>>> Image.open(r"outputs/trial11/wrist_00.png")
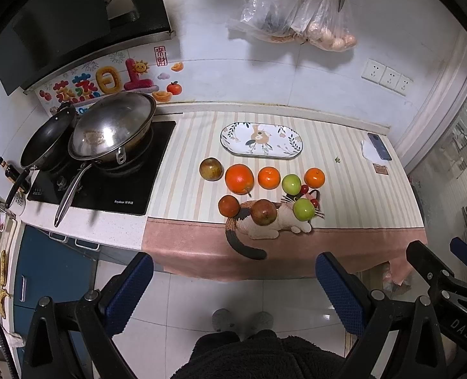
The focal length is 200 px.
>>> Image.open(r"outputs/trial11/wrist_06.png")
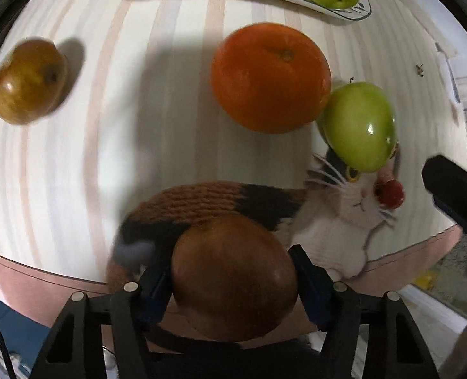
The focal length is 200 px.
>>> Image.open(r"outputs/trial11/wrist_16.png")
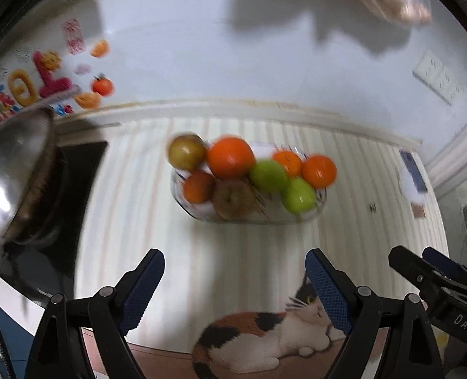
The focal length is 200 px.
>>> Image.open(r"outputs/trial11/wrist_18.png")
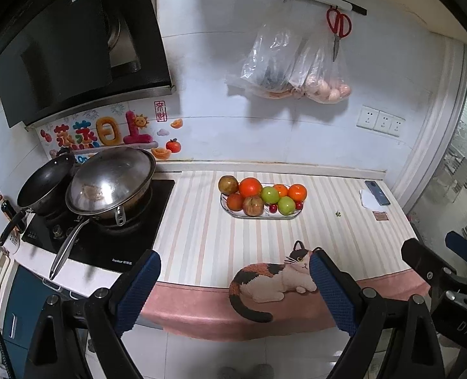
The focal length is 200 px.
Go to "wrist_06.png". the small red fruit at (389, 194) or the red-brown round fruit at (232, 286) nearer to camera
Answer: the red-brown round fruit
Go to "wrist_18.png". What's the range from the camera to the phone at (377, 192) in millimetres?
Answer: 727 millimetres
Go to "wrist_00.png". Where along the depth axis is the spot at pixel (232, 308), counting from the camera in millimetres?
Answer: 1056 millimetres
